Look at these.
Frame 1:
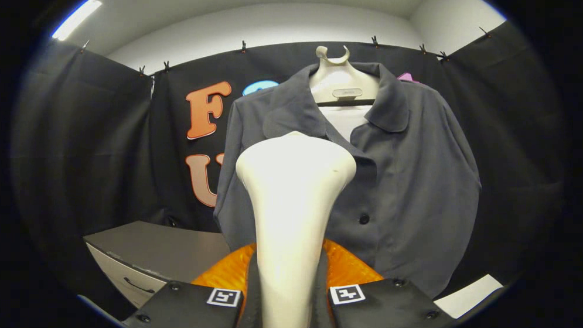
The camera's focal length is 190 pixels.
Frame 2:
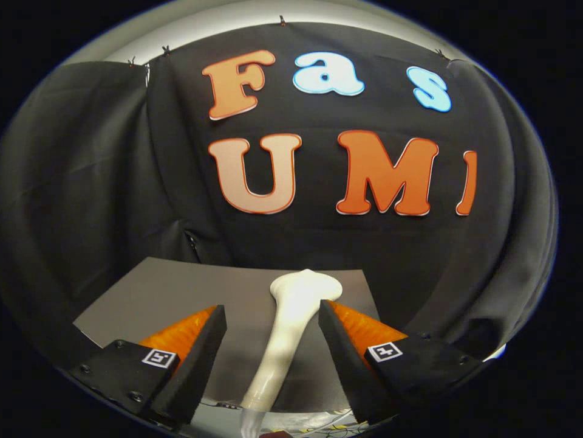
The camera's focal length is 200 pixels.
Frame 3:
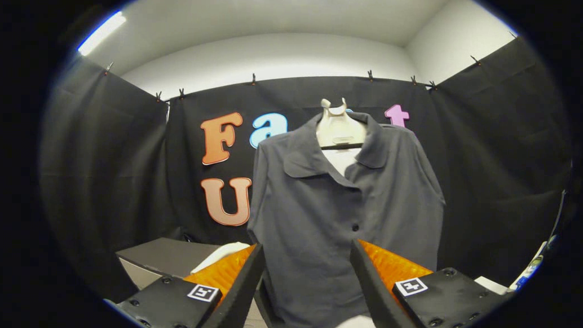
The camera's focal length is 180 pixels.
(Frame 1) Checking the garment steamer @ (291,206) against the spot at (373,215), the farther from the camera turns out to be the spot at (373,215).
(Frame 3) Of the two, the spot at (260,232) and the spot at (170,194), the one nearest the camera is the spot at (260,232).
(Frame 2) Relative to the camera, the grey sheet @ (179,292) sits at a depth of 12.0 inches.
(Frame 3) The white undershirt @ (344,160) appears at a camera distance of 15.0 inches.
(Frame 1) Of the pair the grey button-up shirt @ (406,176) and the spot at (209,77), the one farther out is the spot at (209,77).
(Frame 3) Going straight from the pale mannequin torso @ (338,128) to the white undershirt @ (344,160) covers 3.8 inches.
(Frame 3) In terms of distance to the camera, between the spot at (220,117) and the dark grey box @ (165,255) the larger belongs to the spot at (220,117).
